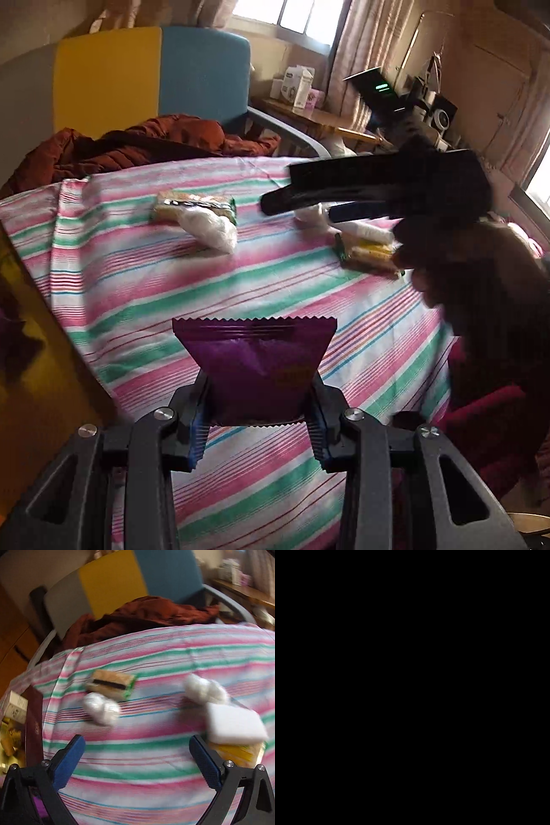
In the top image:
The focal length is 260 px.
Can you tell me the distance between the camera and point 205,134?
0.53 metres

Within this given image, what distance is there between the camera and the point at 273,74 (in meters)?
1.15

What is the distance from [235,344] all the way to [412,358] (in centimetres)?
24.4

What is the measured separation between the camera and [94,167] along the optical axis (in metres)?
0.39

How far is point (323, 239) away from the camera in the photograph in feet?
1.19

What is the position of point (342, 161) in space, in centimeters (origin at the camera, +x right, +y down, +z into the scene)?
(4.0, -6.7, 14.0)

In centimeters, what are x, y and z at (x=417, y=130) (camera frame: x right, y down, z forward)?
(8.8, -8.9, 12.4)

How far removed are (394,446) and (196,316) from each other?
188 mm

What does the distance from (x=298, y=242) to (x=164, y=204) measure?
0.582ft

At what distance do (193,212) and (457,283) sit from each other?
24.4 cm

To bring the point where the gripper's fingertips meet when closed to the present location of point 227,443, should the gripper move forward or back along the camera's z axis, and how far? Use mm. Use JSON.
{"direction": "forward", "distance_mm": 21}

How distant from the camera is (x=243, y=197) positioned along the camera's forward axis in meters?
0.38

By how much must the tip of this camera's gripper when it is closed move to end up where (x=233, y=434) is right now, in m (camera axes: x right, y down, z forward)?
(-0.019, 0.064, 0.027)

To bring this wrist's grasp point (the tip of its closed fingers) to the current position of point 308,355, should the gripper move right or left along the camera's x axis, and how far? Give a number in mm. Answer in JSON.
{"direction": "right", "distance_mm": 20}

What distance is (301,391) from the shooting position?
0.297ft

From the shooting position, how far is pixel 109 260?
9.06 inches

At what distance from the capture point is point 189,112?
31.43 inches

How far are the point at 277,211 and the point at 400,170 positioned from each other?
3.88 inches

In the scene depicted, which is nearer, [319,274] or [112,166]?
[319,274]

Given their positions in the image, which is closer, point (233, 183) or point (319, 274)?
point (319, 274)

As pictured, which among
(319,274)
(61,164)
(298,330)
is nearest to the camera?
(298,330)

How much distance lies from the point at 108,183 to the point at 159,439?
1.297ft

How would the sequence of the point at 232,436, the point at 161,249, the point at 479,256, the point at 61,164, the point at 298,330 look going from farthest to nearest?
the point at 61,164 > the point at 161,249 > the point at 232,436 > the point at 479,256 > the point at 298,330

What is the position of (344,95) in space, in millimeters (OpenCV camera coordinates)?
(443, -1103, 1280)

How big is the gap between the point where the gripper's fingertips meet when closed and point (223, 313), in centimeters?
10.6

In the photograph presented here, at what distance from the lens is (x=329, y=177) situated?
5.62 inches
